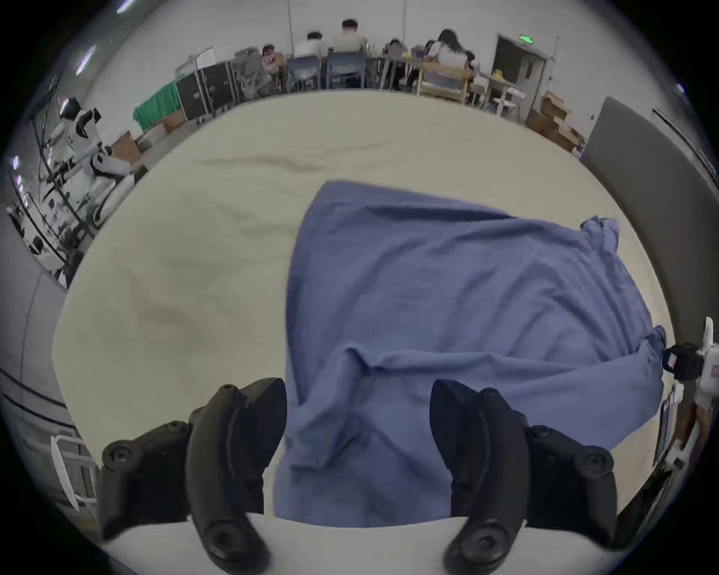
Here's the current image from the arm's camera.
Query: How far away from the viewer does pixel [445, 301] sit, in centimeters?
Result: 18.9
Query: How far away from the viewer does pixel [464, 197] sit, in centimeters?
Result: 27.0
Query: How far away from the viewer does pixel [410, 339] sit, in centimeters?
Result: 17.4
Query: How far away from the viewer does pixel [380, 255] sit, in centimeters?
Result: 21.5
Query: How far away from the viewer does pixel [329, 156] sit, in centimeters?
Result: 32.3
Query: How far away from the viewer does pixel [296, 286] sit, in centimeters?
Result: 19.7
